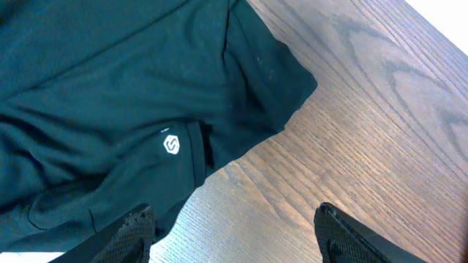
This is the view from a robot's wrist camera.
1. Shift needed to aim at the dark garment located at (122,69), excluding any forward motion?
1. left: 12.8 cm, up: 1.8 cm 2. right: 12.8 cm, up: 1.8 cm
1. left: 12.8 cm, up: 1.8 cm
2. Quick sanity check: is the small white logo located at (171,142) closer than 7 cm to the end effector tips?
1. No 2. Yes
1. No
3. With 50 cm more along my pointing direction, would I still be short of the dark garment located at (122,69)?
1. No 2. Yes
1. No
